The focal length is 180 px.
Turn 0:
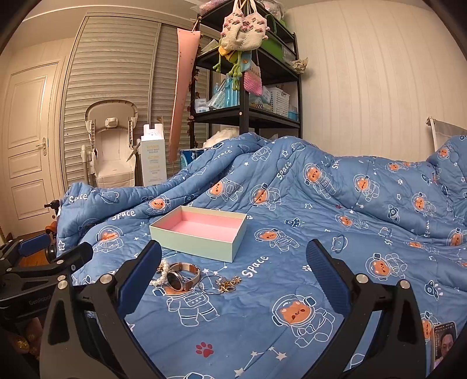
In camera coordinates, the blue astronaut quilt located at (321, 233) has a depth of 43.4 cm.
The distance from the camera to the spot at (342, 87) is 108.6 cm.
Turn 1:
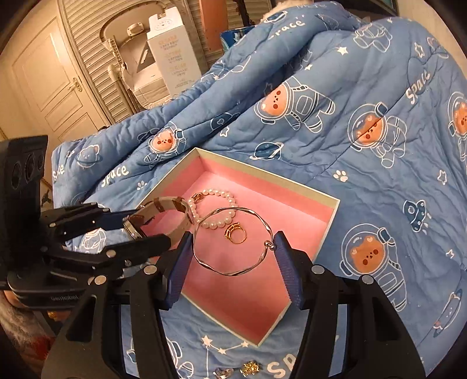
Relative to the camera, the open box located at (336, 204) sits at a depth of 15.5 cm.
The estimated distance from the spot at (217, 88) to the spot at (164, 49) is 30.9 cm.
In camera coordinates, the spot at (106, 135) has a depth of 26.4 cm.
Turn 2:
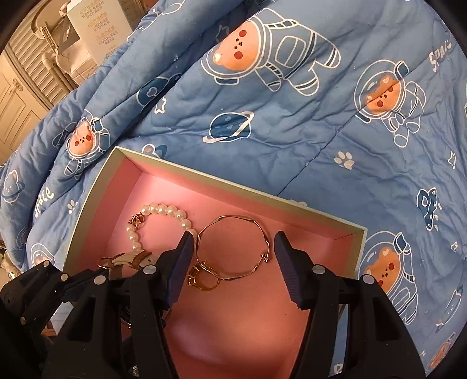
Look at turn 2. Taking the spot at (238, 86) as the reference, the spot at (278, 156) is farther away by 2.3 cm.
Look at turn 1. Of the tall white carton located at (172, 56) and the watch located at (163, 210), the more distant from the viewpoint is the tall white carton.
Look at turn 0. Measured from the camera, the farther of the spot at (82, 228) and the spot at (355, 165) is the spot at (355, 165).
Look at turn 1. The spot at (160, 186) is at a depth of 22.0 cm.
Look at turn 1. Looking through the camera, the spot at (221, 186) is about 25.7 cm away.
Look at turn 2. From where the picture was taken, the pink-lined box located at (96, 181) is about 11.9 cm away.
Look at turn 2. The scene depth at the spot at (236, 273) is 12.7 cm.
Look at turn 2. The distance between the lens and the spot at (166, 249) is 13.9 cm.
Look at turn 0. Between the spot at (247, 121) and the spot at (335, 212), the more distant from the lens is the spot at (247, 121).
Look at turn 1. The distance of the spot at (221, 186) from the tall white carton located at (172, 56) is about 42.3 cm.
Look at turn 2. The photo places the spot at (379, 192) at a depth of 13.1 cm.
